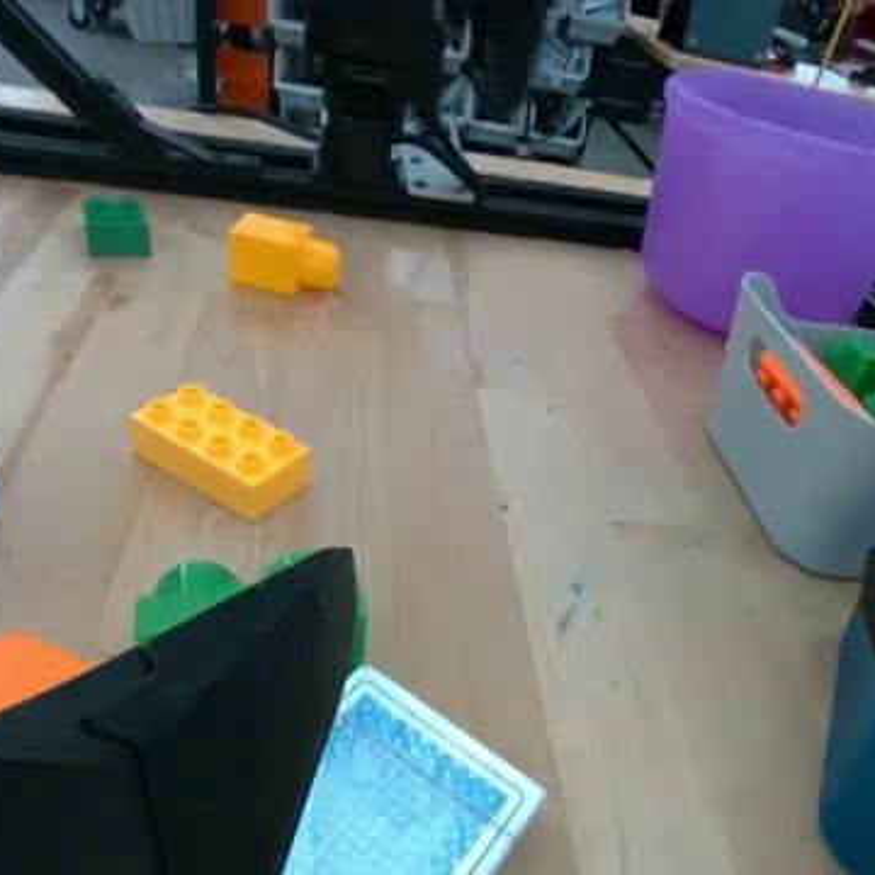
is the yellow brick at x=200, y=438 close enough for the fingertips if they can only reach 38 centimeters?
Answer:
yes
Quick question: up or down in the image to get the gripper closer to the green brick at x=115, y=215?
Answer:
up
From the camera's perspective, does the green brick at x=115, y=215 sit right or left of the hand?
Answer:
left
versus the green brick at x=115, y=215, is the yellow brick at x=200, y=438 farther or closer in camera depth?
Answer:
closer
